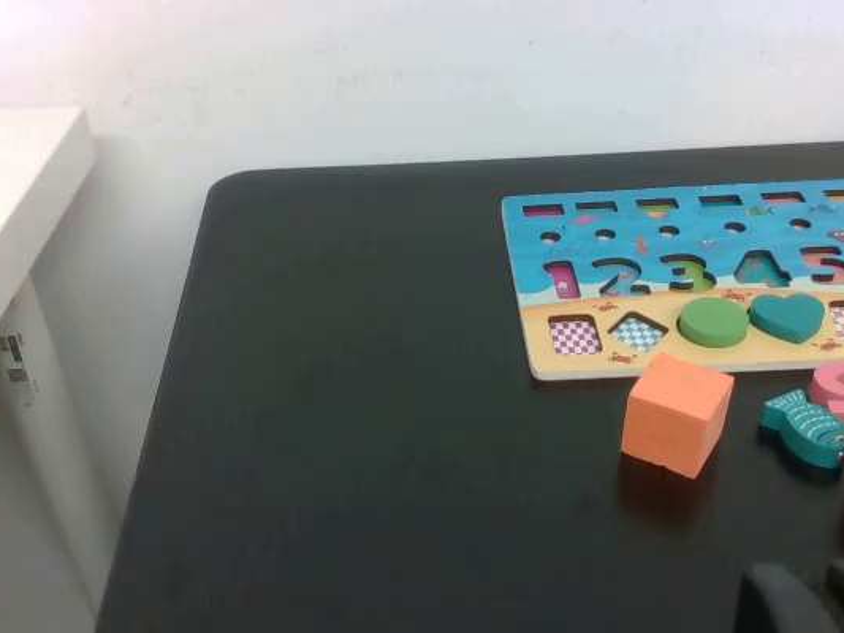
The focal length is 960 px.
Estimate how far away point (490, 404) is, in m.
0.47
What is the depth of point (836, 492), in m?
0.42
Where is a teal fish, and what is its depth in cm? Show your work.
Pixel: (811, 431)
Opposite edges: (770, 400), (843, 458)
Size in pixels = √((843 − 770)² + (458 − 400)²) = 93 px
Physical size ≈ 4.2 cm
Distance from the camera = focal length × physical size / size in pixels = 960 × 4.2 / 93 = 43.4 cm
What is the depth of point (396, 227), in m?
0.61
